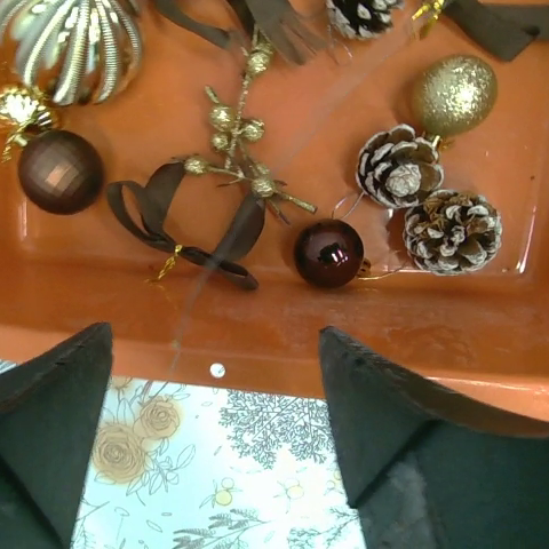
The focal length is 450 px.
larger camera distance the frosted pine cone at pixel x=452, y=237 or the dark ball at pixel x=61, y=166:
the dark ball
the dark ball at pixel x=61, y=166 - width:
0.045 meters
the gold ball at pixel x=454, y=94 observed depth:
0.207 meters
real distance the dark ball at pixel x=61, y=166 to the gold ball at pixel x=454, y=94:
0.201 meters
